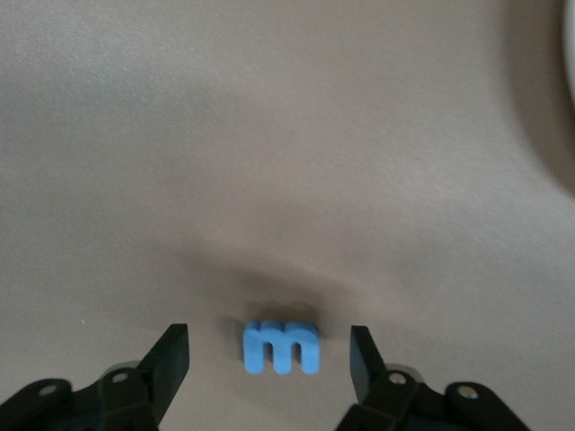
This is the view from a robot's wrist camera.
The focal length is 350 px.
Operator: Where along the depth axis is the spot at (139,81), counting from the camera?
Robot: 6.1 inches
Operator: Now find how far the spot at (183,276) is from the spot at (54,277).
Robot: 2.6 inches
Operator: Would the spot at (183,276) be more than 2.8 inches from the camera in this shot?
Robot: Yes
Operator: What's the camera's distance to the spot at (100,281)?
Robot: 6.7 inches
